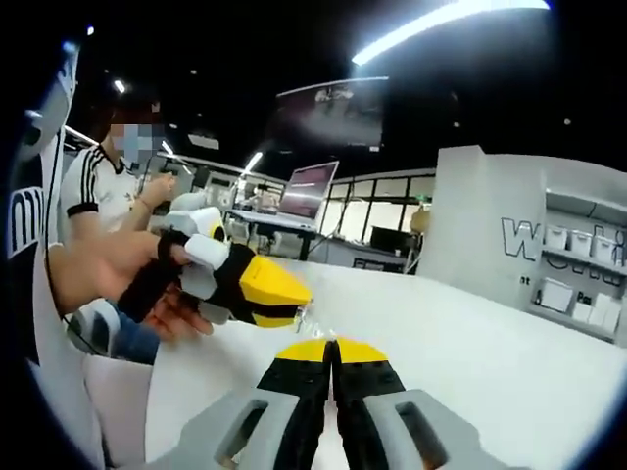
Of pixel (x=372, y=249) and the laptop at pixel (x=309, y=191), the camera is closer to the laptop at pixel (x=309, y=191).
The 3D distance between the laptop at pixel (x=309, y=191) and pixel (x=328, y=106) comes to 0.37 m.
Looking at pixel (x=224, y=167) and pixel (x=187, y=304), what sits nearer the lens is pixel (x=187, y=304).
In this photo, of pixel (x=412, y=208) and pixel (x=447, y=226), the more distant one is pixel (x=412, y=208).
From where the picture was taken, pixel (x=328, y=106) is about 0.70 m away.
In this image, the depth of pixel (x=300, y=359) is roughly 0.08 m.
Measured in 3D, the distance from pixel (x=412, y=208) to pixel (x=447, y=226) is 1.39 m.
